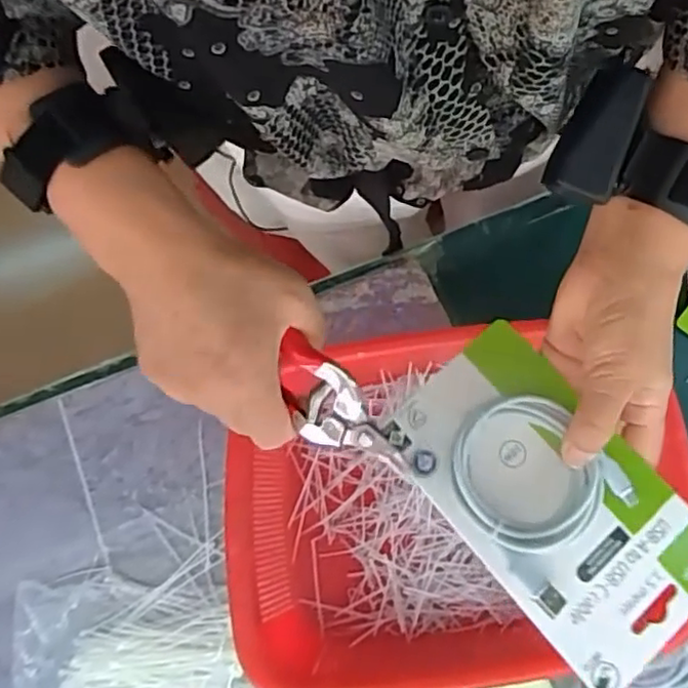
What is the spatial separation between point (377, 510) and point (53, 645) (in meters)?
0.273

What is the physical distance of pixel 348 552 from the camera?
1.812 ft

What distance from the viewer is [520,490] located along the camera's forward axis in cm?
35.5

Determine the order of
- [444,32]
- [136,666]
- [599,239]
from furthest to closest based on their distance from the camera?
[136,666], [599,239], [444,32]

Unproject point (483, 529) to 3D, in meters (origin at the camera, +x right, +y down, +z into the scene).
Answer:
(0.075, 0.095, 0.343)

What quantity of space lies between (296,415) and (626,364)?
185mm

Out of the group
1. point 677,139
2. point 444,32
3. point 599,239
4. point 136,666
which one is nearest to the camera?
point 444,32

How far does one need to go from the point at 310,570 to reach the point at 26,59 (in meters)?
0.410

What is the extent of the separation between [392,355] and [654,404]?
224mm

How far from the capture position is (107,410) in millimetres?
624

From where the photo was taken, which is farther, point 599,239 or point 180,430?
point 180,430

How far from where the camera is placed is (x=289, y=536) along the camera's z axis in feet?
1.861

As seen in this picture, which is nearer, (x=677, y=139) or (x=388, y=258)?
(x=677, y=139)

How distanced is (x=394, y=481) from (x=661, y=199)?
33.3cm

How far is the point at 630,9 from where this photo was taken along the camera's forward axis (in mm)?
261

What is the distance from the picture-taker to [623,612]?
1.079 feet

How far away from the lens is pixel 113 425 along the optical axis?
0.622m

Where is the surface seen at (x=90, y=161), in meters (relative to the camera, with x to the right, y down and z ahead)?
(-0.115, -0.088, 0.329)

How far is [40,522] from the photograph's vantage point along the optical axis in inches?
24.28

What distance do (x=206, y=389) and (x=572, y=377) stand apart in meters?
0.198

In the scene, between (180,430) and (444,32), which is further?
(180,430)

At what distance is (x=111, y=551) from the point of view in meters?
0.607

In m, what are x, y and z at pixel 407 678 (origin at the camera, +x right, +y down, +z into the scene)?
(0.050, 0.231, 0.481)
